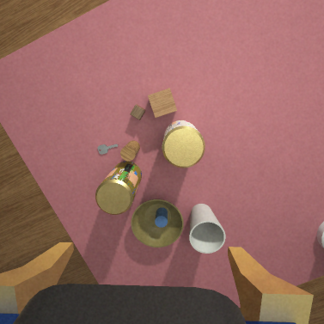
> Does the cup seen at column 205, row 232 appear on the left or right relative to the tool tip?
Right, that's it.
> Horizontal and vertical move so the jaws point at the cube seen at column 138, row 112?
6.0 centimetres left and 4.5 centimetres up.
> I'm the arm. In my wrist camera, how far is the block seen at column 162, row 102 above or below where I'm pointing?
Approximately 6.5 centimetres up.
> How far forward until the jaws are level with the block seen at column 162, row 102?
That'd be 32.0 centimetres.
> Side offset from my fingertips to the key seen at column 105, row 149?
Maybe 13.7 centimetres left.
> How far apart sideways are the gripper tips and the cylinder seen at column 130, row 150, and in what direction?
Should be 7.0 centimetres left.
